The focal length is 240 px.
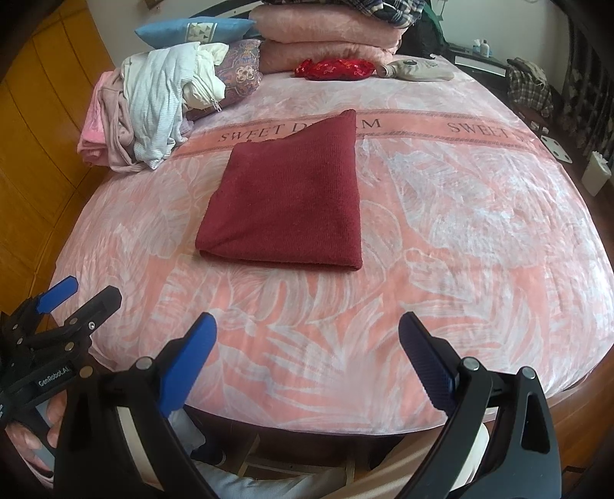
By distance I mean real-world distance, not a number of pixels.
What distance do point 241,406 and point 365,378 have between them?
0.484 ft

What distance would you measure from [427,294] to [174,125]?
2.509ft

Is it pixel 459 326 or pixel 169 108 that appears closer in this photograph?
pixel 459 326

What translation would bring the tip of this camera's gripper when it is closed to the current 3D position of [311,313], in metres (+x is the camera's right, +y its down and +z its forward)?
(0.003, 0.037, 0.145)

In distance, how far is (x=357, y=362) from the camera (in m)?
0.23

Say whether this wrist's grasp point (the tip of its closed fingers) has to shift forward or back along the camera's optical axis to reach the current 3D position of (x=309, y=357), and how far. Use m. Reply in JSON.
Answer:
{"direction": "forward", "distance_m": 0.115}

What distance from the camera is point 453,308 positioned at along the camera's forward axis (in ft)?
0.78

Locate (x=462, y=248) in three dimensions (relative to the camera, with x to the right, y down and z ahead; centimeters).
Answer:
(21.0, -0.5, 27.1)

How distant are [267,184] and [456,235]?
0.28 meters

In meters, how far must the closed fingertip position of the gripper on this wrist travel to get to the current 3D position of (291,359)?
0.15

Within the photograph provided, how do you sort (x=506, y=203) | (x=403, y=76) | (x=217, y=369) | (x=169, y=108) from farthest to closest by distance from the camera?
(x=403, y=76) > (x=169, y=108) > (x=506, y=203) > (x=217, y=369)

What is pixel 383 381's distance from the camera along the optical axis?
0.21 m

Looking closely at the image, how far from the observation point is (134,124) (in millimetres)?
522

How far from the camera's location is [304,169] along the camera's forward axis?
31.5 centimetres

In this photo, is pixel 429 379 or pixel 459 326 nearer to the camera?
pixel 429 379

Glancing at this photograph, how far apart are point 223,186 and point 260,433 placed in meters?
0.71

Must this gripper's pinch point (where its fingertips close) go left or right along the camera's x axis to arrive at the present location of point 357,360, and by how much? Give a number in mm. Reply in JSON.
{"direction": "right", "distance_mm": 52}

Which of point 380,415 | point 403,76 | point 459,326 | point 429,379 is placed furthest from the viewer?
point 403,76

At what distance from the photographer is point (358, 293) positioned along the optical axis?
27.4 cm

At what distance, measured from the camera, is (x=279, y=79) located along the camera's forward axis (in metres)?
0.76

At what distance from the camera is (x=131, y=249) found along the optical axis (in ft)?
1.33

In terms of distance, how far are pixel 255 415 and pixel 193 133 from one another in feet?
2.53

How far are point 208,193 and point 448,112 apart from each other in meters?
0.61

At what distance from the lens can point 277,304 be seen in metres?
0.29

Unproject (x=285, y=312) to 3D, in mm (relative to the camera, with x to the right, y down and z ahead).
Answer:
(-27, 74, 282)

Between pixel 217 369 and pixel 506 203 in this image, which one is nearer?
pixel 217 369

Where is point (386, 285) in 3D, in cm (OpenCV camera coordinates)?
(9.5, 4.0, 27.1)
